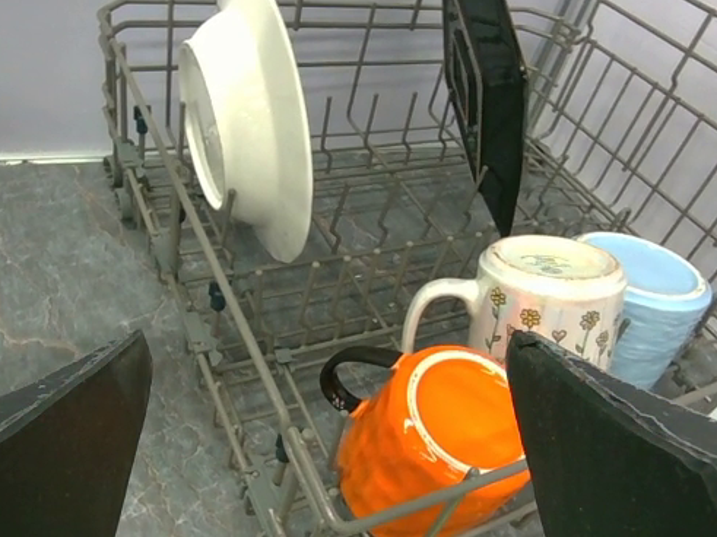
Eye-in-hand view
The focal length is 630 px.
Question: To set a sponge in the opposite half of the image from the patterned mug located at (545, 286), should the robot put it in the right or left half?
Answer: Left

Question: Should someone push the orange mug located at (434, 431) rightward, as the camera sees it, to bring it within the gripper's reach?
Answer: No

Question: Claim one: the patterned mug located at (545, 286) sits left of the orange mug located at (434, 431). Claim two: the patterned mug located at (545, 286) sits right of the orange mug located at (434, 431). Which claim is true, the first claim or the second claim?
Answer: The second claim

